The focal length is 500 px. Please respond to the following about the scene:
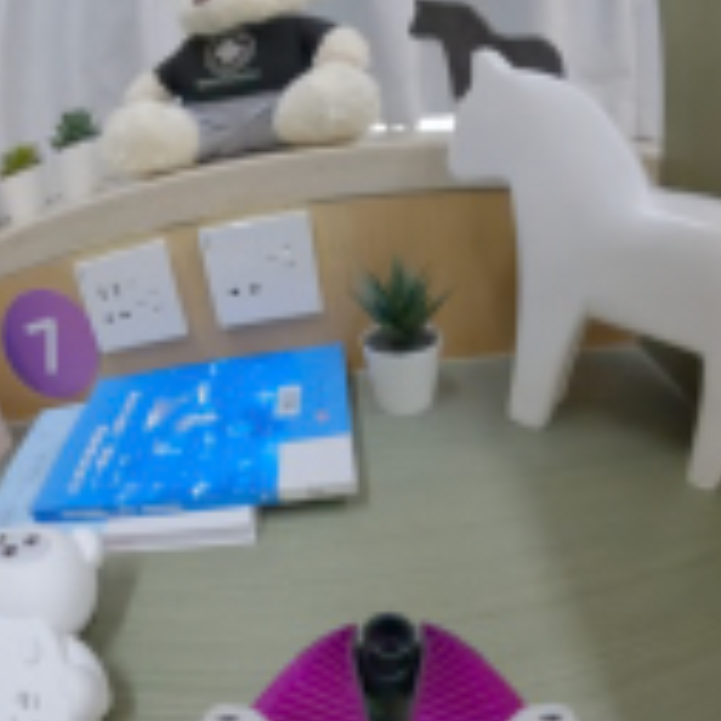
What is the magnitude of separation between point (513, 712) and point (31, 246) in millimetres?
461

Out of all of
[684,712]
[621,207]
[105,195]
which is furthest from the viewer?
[105,195]

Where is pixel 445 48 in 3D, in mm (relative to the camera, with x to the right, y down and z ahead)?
(73, -292, 386)

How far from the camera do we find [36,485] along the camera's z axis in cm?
32.4

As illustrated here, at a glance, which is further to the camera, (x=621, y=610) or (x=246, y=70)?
(x=246, y=70)

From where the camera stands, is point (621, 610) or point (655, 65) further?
point (655, 65)

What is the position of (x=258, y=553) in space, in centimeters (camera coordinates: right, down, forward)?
(-6.2, 11.3, 27.6)

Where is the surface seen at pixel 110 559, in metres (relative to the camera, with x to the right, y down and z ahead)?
(-0.166, 0.123, 0.276)

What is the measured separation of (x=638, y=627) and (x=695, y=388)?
234 mm

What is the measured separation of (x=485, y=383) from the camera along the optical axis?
1.332 ft

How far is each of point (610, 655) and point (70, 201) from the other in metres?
0.546

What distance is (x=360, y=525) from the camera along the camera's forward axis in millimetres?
288

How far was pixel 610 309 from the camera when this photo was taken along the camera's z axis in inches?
10.70

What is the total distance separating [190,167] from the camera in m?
0.408

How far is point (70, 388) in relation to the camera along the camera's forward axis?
42.5cm

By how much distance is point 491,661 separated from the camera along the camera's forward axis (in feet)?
0.656

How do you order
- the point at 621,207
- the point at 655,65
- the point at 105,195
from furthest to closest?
the point at 655,65 > the point at 105,195 > the point at 621,207

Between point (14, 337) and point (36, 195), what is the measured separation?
19.0 centimetres

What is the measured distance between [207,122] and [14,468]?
34.4cm

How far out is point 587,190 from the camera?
253mm

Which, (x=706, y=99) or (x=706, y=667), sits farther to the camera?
(x=706, y=99)

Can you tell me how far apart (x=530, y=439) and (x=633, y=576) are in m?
0.131

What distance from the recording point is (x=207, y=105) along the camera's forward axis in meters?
0.383
